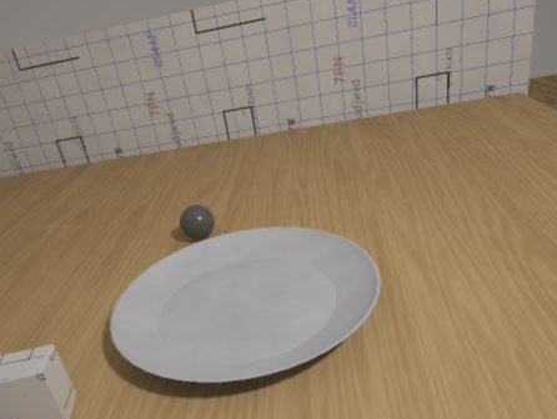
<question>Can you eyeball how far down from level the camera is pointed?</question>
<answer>Approx. 23 degrees</answer>
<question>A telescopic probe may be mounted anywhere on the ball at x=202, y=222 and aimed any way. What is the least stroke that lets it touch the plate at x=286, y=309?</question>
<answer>Approx. 3.7 centimetres</answer>
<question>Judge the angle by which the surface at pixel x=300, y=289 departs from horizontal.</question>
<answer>Approx. 0 degrees</answer>
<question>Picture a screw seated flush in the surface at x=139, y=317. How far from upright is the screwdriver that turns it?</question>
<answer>Approx. 24 degrees</answer>
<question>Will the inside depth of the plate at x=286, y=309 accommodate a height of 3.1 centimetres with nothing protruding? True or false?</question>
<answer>False</answer>
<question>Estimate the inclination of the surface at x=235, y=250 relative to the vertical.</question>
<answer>Approx. 66 degrees</answer>
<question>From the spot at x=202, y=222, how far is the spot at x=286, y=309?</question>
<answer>Approx. 18.0 centimetres</answer>
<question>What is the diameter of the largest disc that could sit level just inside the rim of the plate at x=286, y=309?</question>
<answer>Approx. 21.9 centimetres</answer>
